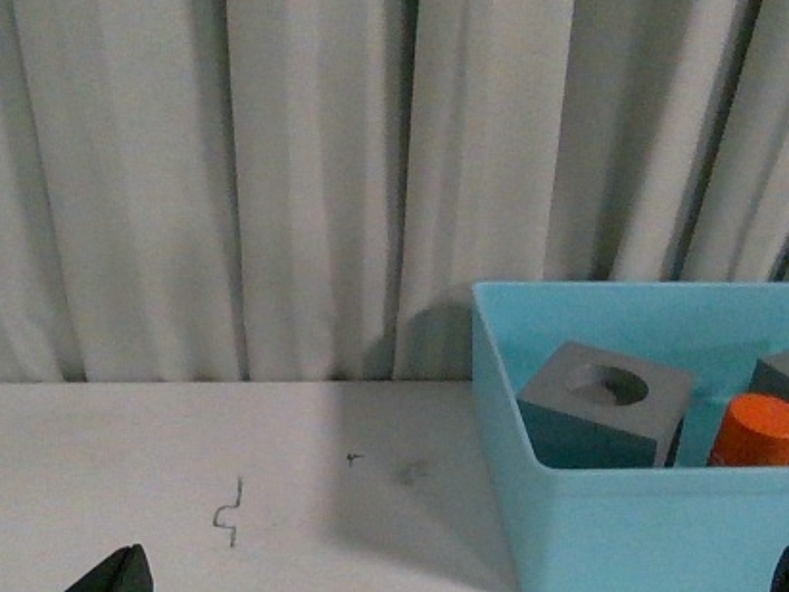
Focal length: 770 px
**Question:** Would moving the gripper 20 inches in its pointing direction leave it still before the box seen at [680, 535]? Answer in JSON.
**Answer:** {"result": false}

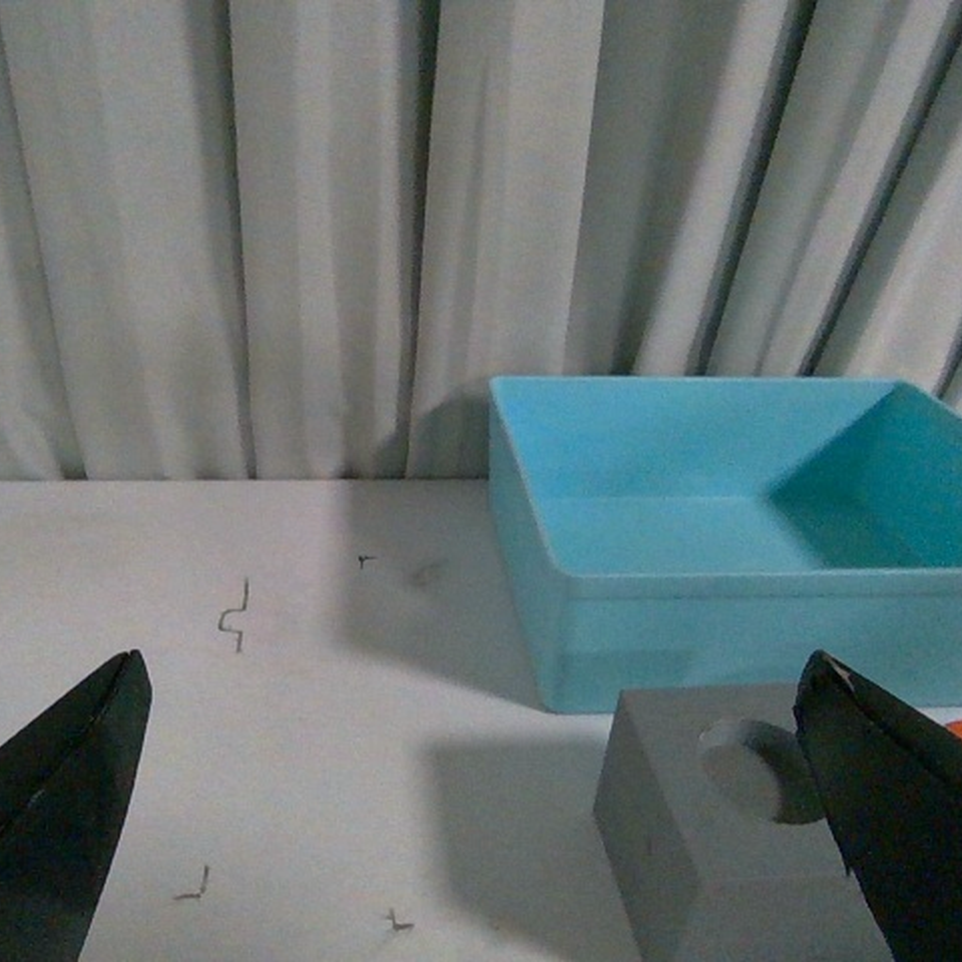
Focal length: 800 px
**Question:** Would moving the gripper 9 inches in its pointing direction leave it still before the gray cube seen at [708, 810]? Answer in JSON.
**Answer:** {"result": false}

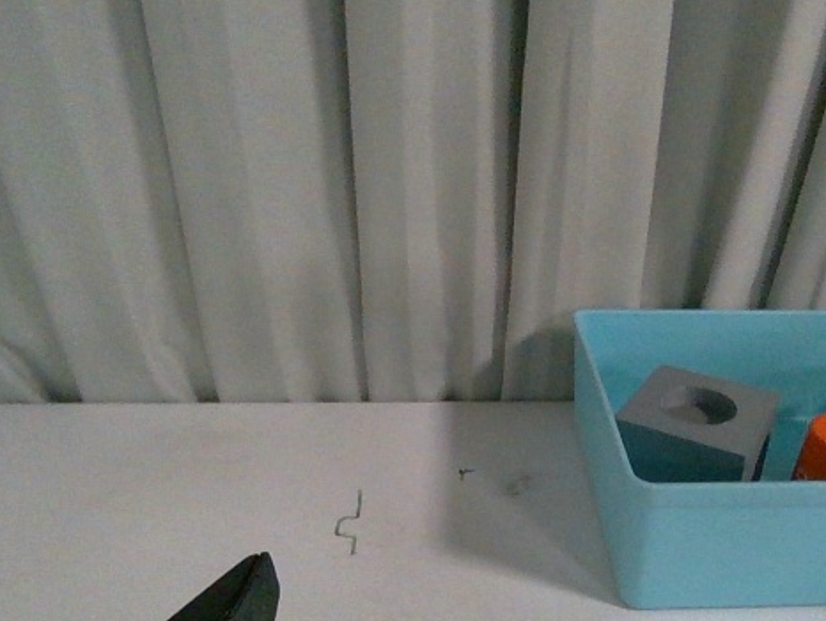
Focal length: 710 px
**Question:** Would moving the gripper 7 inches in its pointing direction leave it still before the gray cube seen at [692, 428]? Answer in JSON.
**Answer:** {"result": true}

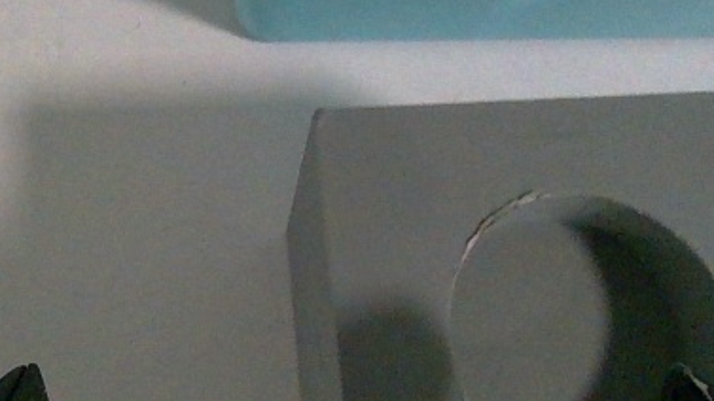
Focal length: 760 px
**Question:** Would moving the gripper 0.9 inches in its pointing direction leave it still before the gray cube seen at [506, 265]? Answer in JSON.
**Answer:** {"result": true}

